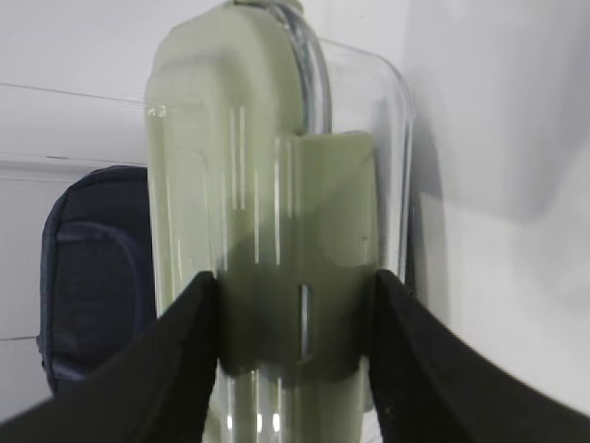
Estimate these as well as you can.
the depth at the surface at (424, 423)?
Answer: The depth is 7.0 centimeters.
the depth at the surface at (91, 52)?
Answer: The depth is 65.4 centimeters.
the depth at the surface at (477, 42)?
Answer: The depth is 23.1 centimeters.
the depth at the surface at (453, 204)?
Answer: The depth is 24.1 centimeters.
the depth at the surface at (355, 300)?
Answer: The depth is 9.7 centimeters.
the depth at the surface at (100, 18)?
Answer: The depth is 57.2 centimeters.
